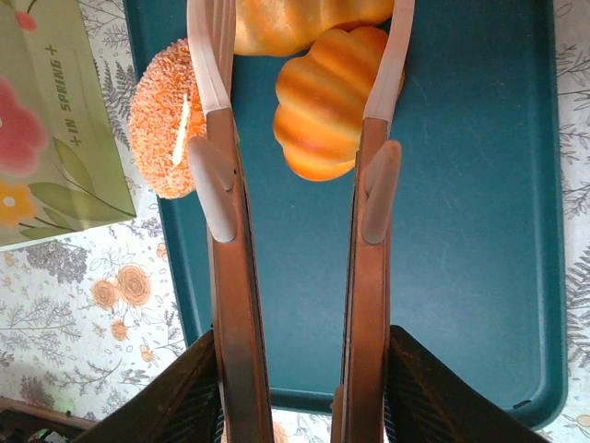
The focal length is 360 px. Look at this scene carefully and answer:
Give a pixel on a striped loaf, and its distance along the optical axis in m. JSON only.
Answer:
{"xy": [327, 111], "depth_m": 0.188}

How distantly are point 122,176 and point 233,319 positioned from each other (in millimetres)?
274

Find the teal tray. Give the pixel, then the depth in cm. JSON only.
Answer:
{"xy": [461, 231], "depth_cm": 21.9}

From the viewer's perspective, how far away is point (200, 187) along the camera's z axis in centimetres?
7.6

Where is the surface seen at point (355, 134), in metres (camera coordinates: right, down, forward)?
(0.032, -0.049, 0.194)

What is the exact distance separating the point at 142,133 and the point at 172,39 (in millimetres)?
89

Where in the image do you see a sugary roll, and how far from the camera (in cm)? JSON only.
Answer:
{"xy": [166, 129], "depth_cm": 22.6}

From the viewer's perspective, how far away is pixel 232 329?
0.079m

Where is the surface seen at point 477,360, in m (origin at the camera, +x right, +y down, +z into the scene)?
(0.117, 0.087, 0.229)

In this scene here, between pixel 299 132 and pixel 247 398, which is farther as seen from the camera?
pixel 299 132

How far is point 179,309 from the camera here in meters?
0.300

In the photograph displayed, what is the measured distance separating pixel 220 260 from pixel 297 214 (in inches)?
6.89

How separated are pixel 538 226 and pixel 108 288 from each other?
1.169ft

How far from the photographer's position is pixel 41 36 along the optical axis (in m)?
0.261

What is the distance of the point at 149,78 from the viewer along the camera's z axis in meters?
0.224

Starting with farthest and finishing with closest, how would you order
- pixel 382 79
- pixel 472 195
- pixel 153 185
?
pixel 153 185 → pixel 472 195 → pixel 382 79

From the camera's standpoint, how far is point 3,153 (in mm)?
223

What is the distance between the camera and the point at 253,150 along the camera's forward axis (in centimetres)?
25.9

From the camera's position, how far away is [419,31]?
209 mm

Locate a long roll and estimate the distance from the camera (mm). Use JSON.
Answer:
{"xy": [295, 18], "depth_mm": 202}

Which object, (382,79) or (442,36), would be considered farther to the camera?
(442,36)
